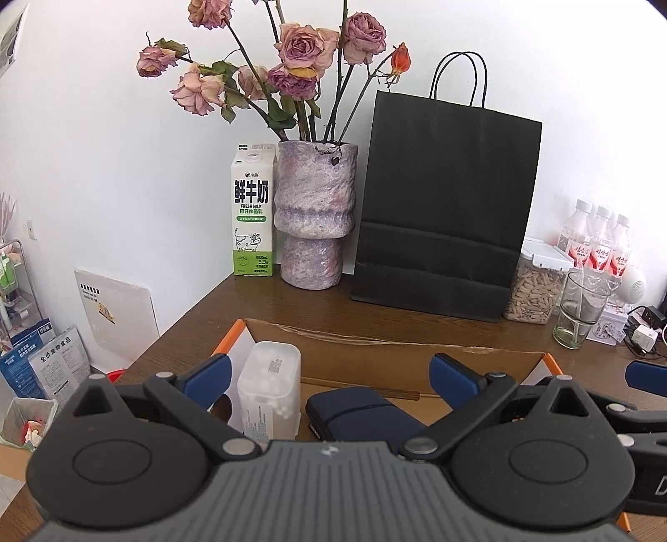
How much farther the spot at column 131, row 75 is than the spot at column 589, row 310 from the camera: 0.138 meters.
Measured in 3D, the distance from the spot at column 138, row 342 to the spot at column 589, row 310 is 1.214 meters.
In the depth comparison of the spot at column 98, row 147 and the spot at column 104, row 387, the closer one is the spot at column 104, row 387.
When the spot at column 131, row 320 and the spot at column 253, row 358 are compared by camera distance, the farther is the spot at column 131, row 320.
In camera coordinates, the spot at column 138, row 342 has a depth of 0.894 meters.
The estimated distance from the spot at column 98, row 147 to the spot at column 131, row 75 is 0.234 meters.
A straight line from the spot at column 253, row 358 to the spot at column 131, row 320 would be 0.854 meters long.
